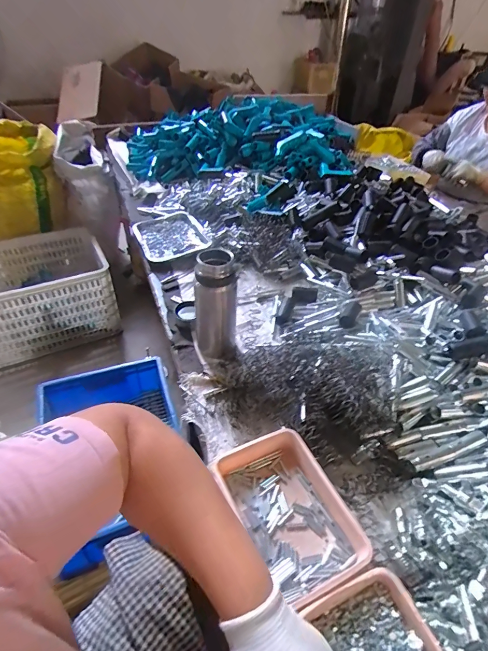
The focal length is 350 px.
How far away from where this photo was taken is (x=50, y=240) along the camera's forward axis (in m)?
1.696

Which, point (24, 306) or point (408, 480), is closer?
point (408, 480)

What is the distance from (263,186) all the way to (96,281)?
75.7 centimetres

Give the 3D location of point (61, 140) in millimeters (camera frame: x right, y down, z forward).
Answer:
(-833, -843, 1619)

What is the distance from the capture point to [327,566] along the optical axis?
1.453 ft

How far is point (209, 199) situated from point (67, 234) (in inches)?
34.06

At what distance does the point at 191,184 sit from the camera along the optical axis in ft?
4.369

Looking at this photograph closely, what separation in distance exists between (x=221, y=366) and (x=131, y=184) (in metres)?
1.028

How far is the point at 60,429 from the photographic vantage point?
30.9cm

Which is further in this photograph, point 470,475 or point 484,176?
point 484,176

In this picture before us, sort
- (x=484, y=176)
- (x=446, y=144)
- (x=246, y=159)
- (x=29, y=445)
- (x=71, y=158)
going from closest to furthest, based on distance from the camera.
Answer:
(x=29, y=445), (x=246, y=159), (x=484, y=176), (x=446, y=144), (x=71, y=158)

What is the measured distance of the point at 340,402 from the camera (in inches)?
21.57

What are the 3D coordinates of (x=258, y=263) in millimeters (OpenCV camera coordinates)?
(41, -171, 974)

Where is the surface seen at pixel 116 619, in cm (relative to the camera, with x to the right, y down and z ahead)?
(-17.3, 39.7, 48.0)

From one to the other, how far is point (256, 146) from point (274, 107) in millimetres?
447

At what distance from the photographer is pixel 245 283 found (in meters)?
0.925

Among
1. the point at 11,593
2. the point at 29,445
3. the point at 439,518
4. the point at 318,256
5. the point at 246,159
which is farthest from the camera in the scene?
the point at 246,159

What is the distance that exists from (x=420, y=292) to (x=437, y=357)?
21.0 cm

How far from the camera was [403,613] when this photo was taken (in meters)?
0.396

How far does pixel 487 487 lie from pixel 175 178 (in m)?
1.334

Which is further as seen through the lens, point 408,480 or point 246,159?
point 246,159

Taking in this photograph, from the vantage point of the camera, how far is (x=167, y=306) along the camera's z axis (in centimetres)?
83.9

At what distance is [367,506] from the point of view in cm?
49.1
